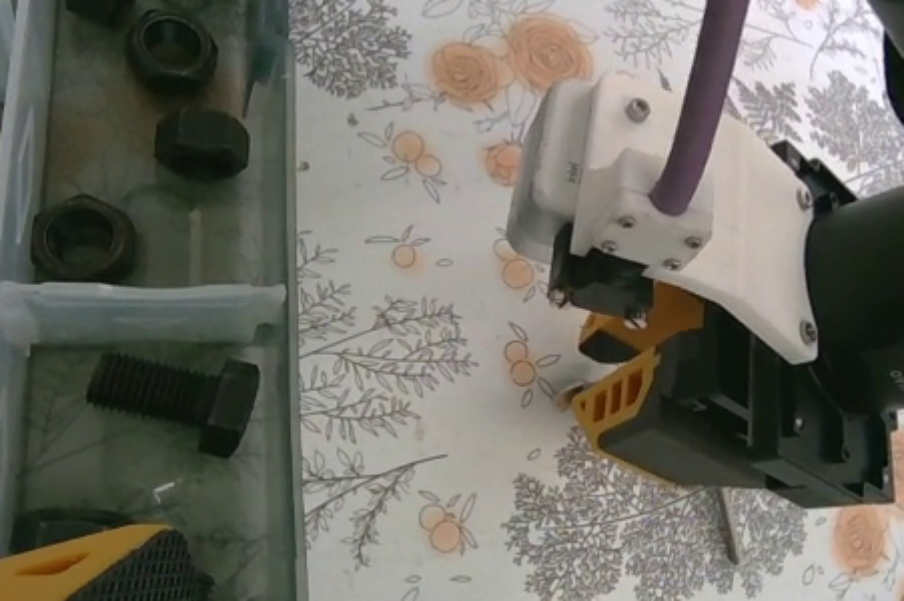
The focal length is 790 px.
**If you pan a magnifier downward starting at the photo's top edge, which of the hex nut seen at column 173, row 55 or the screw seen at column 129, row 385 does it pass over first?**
the hex nut

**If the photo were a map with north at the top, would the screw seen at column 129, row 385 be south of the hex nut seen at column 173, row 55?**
yes

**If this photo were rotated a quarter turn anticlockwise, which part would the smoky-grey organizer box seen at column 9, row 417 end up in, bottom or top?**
bottom

